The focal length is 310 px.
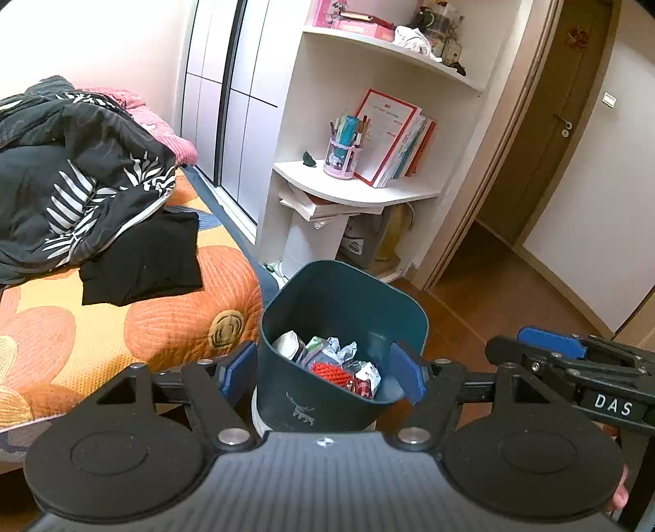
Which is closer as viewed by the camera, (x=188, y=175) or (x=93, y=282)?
(x=93, y=282)

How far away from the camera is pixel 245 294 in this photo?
524 millimetres

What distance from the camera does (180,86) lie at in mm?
1335

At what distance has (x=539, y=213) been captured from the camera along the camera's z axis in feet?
5.508

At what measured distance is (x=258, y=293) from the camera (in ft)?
1.792

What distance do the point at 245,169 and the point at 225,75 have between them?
42.2 centimetres

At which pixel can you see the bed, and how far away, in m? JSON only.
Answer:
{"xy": [102, 322], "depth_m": 0.388}

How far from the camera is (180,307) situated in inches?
17.90

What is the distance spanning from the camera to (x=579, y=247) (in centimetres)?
152.6

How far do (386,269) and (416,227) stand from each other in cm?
21.4

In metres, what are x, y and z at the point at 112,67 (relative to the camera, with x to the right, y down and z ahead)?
(-1.118, -1.076, 1.027)

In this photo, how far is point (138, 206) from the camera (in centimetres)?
48.8

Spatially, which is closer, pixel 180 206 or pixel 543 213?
pixel 180 206

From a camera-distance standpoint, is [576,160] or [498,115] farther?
[576,160]

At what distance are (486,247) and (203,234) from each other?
1.774m

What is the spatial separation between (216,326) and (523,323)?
4.696 ft

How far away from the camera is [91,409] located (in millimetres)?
57

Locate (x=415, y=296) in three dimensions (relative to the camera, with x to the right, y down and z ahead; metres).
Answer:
(0.374, 0.095, 1.247)
